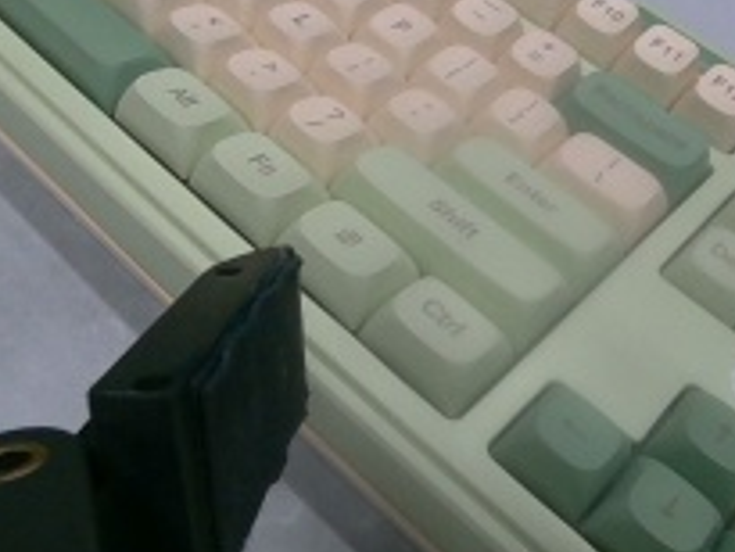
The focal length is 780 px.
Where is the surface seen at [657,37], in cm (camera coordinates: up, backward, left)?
(6.0, -18.8, -7.3)

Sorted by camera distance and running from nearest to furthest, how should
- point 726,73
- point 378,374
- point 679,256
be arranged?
point 378,374 < point 679,256 < point 726,73

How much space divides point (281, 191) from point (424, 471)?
5.8 cm

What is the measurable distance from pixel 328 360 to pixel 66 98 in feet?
0.261

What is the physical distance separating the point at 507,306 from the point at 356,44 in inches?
2.97

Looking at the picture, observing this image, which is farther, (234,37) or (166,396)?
(234,37)

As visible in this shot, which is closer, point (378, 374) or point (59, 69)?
point (378, 374)

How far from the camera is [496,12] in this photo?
0.190 meters

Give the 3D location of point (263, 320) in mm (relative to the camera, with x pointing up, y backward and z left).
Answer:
(-5, -86, 11)

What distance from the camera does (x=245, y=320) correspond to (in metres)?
0.083

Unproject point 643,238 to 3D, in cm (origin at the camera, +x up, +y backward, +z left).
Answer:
(0.8, -16.0, -5.9)

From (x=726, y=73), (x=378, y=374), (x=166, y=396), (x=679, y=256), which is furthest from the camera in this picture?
(x=726, y=73)

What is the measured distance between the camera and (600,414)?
128mm

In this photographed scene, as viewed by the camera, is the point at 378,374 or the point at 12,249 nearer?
the point at 378,374

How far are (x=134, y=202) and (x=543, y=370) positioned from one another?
83 millimetres

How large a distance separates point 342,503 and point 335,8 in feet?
0.379

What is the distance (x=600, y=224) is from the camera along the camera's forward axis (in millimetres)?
154

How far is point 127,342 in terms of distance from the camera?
0.516ft

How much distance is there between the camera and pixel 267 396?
8.7 centimetres

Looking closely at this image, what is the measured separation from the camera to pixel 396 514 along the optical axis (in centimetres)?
13.5

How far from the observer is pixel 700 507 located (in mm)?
117

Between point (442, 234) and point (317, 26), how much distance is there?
0.214ft

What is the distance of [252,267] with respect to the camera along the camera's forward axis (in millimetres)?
94
